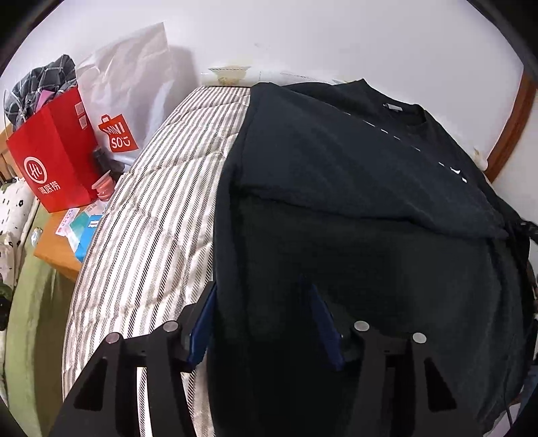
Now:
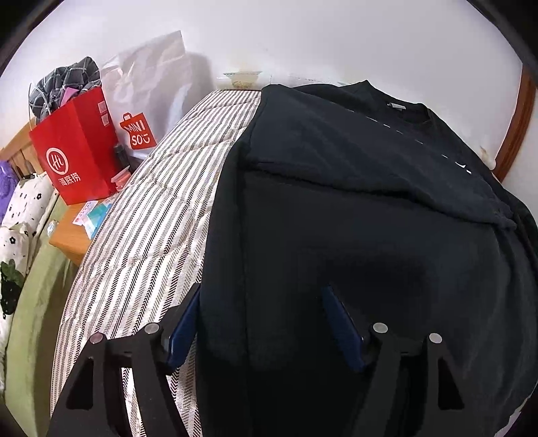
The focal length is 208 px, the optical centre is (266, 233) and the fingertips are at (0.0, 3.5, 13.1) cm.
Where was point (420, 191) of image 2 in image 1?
[422, 215]
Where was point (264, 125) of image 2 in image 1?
[257, 140]
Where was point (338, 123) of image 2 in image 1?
[336, 132]
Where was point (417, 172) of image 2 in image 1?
[419, 191]
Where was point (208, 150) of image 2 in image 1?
[194, 164]
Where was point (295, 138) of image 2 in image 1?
[292, 156]
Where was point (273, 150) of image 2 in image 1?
[269, 172]
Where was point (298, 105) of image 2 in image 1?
[292, 109]
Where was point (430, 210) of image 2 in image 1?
[427, 231]
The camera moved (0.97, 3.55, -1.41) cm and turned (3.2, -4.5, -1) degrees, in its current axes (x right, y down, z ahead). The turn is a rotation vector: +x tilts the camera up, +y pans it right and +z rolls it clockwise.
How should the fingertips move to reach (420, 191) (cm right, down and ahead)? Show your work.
Match in image 1: (422, 215)
Lens distortion: too large to triangulate
Estimated depth: about 16.2 cm
Right of the camera: about 15.4 cm
Down from the camera: about -4.1 cm
Offset = (right, down, depth) - fingertips = (15.4, -4.1, 16.2) - (0.0, 3.5, 13.1) = (15.4, -7.6, 3.1) cm
Between the fingers? no
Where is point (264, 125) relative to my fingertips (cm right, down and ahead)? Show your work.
Match in image 1: (257, 140)
Lens distortion: too large to triangulate
Estimated depth: about 21.0 cm
Right of the camera: about -0.2 cm
Down from the camera: about -12.1 cm
Offset = (right, down, depth) - fingertips = (-0.2, -12.1, 21.0) - (0.0, 3.5, 13.1) = (-0.2, -15.6, 7.9) cm
Between the fingers? no
